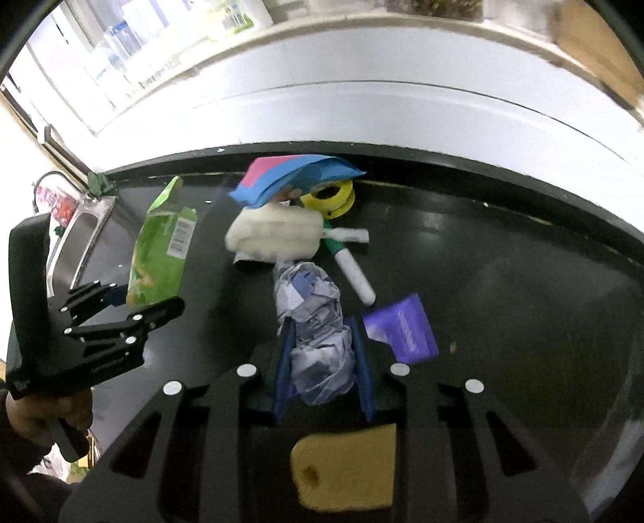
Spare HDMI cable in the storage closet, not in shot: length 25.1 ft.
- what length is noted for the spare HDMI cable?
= The spare HDMI cable is noted as 25.1 ft long.
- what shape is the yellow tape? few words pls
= round ring
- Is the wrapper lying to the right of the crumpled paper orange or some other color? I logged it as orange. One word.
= Purple
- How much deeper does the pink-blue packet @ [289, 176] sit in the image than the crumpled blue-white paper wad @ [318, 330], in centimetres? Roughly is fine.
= 6
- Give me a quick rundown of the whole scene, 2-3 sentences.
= Fisheye view of a dark, shiny countertop with a small pile of clutter in the middle, including crumpled paper, a marker, yellow tape and some colorful packaging. Black gripper jaws come in from the bottom around the crumpled paper, and a hand holds another black gripper on the left. There's a white ledge behind the counter and part of a metal sink at the left.
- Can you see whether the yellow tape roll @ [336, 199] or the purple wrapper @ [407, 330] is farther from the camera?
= yellow tape roll
